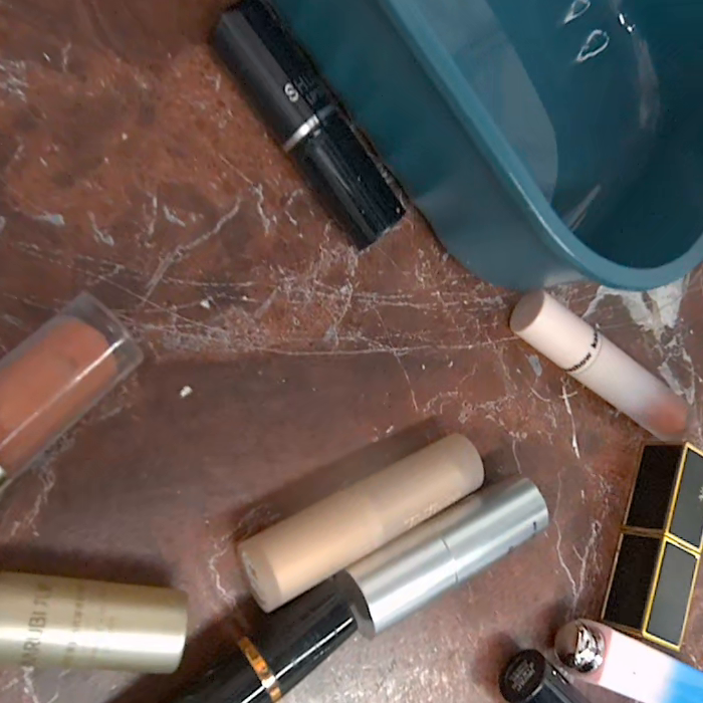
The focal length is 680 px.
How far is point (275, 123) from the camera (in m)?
0.204
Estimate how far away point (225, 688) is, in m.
0.185
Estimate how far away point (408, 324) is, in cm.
23.9
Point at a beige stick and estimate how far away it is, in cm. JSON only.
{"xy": [363, 516], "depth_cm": 20.8}
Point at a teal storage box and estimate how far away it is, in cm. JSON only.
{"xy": [525, 13], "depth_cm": 26.7}
